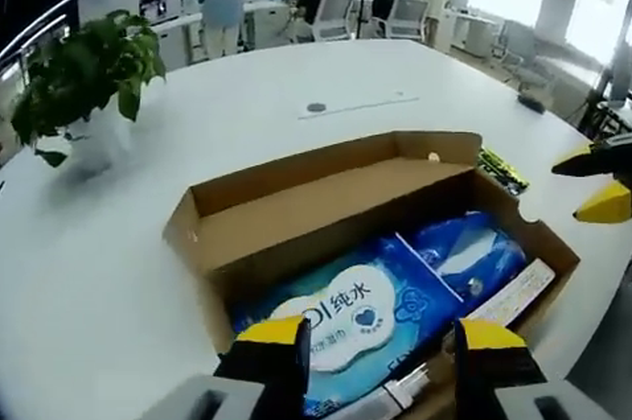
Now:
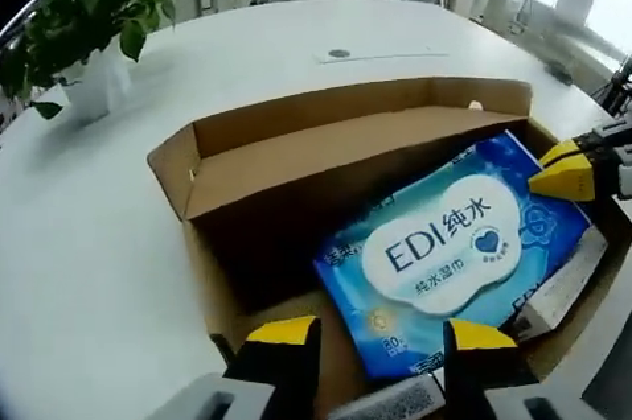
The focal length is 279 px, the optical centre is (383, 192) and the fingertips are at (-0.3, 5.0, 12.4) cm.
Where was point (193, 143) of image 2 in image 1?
[192, 205]
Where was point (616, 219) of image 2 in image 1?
[559, 253]
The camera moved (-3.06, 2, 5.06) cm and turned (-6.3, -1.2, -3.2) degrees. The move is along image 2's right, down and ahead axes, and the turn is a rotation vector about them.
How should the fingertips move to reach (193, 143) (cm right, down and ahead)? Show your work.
Match in image 1: (192, 205)
Lens distortion: too large to triangulate
Estimated depth ≈ 21.2 cm
Right of the camera ≈ -17.6 cm
Down from the camera ≈ -4.6 cm
From the fingertips = (right, down, depth) − fingertips = (-17.6, -4.6, 21.2) − (-0.3, 5.0, 12.4) = (-17.3, -9.6, 8.8) cm
Would the fingertips close on that exact spot? no
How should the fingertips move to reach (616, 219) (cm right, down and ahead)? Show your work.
Match in image 1: (559, 253)
Lens distortion: too large to triangulate
Estimated depth ≈ 18.1 cm
Right of the camera ≈ 20.6 cm
Down from the camera ≈ 2.4 cm
From the fingertips = (right, down, depth) − fingertips = (20.6, 2.4, 18.1) − (-0.3, 5.0, 12.4) = (20.9, -2.6, 5.7) cm
Would the fingertips close on that exact spot? no
